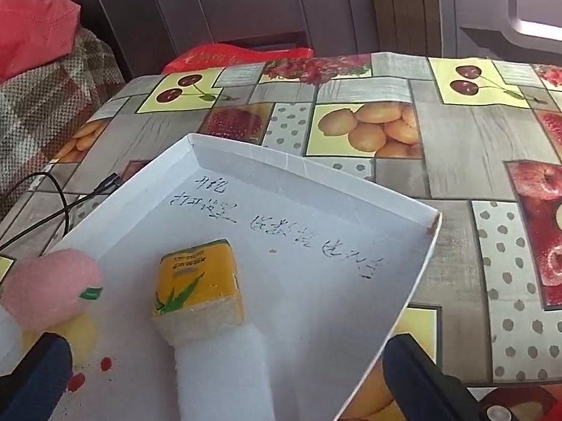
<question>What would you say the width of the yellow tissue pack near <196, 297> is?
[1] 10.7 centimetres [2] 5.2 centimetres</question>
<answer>2</answer>
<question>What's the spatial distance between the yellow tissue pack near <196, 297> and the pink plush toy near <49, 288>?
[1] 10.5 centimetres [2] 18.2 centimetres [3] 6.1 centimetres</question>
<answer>1</answer>
